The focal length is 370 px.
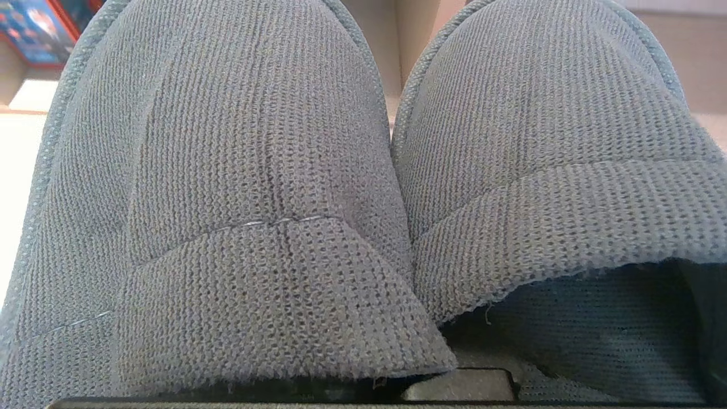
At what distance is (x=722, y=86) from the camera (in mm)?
1034

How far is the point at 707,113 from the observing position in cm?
99.1

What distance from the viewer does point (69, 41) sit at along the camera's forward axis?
2.300ft

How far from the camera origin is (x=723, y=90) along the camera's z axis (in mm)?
1029
